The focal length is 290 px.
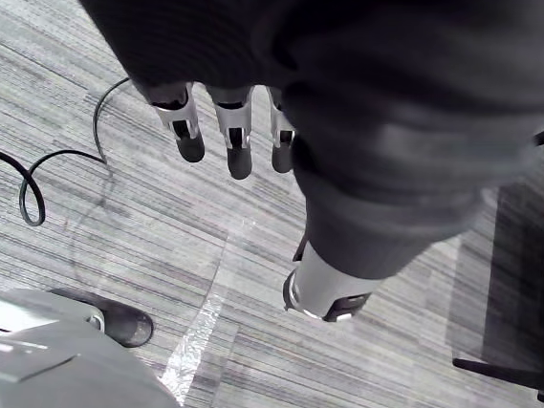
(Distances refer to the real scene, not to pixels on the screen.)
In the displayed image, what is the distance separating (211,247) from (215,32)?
0.602 m

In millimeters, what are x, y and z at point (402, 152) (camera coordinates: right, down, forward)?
(28, -11, 62)

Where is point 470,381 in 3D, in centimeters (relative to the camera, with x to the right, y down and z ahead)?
(58.8, 52.6, 83.8)

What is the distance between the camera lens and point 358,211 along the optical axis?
7.6cm

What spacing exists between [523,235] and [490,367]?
547 mm

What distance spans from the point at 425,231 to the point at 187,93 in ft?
0.338

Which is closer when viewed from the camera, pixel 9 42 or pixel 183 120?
pixel 183 120

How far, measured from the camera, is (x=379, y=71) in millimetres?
53

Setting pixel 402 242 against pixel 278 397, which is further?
pixel 278 397

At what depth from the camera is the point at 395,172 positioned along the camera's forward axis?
0.066 meters

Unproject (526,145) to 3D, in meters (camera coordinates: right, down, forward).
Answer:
(0.050, -0.012, 0.057)

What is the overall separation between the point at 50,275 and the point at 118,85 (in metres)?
0.411

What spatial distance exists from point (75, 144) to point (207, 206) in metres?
0.289

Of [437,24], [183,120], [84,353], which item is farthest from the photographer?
[84,353]

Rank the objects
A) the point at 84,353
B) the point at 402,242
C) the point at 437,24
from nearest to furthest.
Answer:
the point at 437,24 < the point at 402,242 < the point at 84,353

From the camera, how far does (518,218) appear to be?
1062mm

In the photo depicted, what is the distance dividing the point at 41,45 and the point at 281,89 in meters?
0.772

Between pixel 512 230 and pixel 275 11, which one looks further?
pixel 512 230

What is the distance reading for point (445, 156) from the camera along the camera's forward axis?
0.061 meters

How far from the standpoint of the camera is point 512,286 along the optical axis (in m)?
0.980

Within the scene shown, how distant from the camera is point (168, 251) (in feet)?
1.993

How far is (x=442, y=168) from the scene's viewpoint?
6.3 cm

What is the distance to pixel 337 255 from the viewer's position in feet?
0.308
